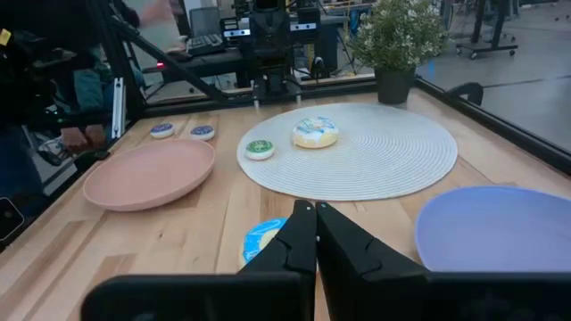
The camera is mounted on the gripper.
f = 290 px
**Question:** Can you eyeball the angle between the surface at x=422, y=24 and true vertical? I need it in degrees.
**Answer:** Around 15 deg

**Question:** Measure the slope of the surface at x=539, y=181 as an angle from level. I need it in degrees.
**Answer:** Around 0 deg

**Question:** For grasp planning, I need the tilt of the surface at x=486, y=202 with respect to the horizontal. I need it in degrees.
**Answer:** Around 38 deg

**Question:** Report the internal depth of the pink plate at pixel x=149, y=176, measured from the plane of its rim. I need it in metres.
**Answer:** Around 0.022 meters

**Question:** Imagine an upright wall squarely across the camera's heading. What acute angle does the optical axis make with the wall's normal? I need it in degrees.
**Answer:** Around 30 deg

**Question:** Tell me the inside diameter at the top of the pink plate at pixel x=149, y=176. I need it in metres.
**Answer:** Around 0.188 meters

